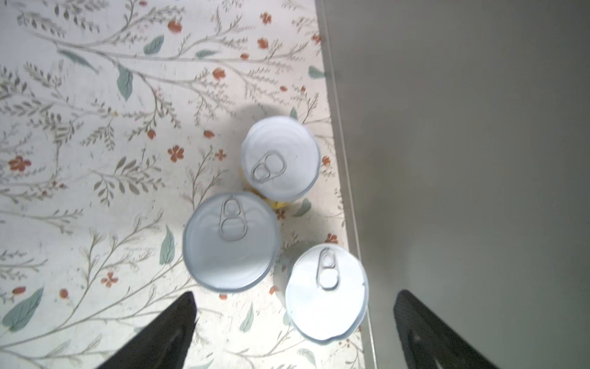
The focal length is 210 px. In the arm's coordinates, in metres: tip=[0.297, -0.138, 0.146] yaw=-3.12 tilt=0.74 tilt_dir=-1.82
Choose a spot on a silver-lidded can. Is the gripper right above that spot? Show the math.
Silver-lidded can: pixel (281, 156)
Where the gripper would land: (270, 276)
Gap right in the image: about 0.008 m
Gap up in the image: about 0.096 m
Image right, in the arm's axes = (cos(yaw), sin(yaw)) = (cos(-3.12), sin(-3.12)) = (-1.000, -0.022)
Image up, in the arm's axes = (-sin(yaw), cos(yaw)) = (0.022, -1.000)
Move = gap right * image right + gap up * image up = 0.008 * (-1.000, -0.022) + 0.096 * (0.022, -1.000) = (-0.006, -0.096) m
New position = tip + move = (0.297, -0.138) + (-0.006, -0.096) = (0.291, -0.234) m
Length of the move = sqrt((-0.006)^2 + (-0.096)^2) = 0.096 m
Lined up (within 0.02 m)? 0.096 >= 0.02, so no
